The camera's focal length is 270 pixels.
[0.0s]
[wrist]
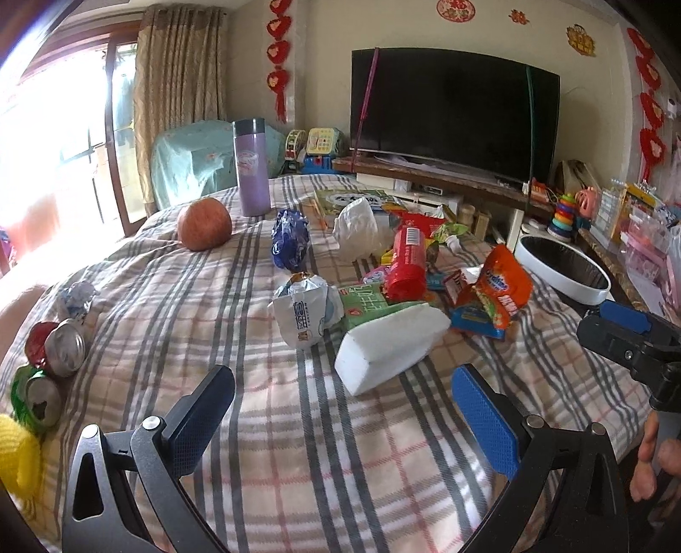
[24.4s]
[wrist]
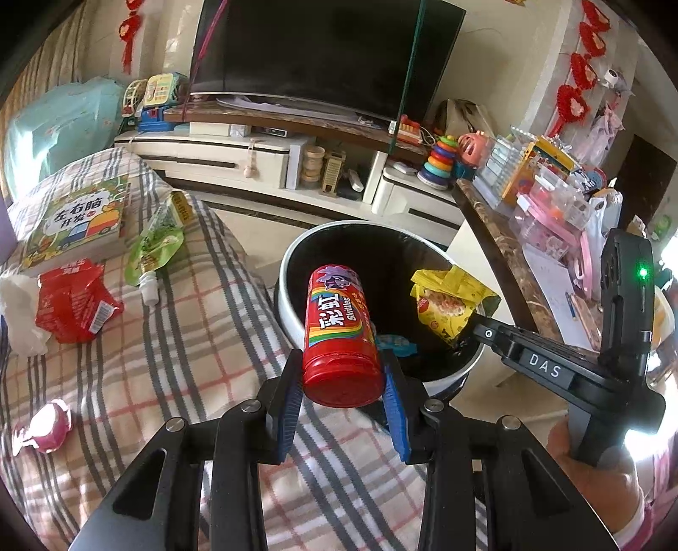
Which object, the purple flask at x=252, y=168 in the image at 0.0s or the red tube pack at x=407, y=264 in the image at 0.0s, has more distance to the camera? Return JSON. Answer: {"answer": "purple flask"}
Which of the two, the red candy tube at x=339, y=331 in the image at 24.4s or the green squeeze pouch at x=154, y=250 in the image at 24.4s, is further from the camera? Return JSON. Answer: {"answer": "green squeeze pouch"}
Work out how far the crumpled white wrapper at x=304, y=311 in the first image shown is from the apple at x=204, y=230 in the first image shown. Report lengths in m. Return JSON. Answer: {"answer_m": 0.266}
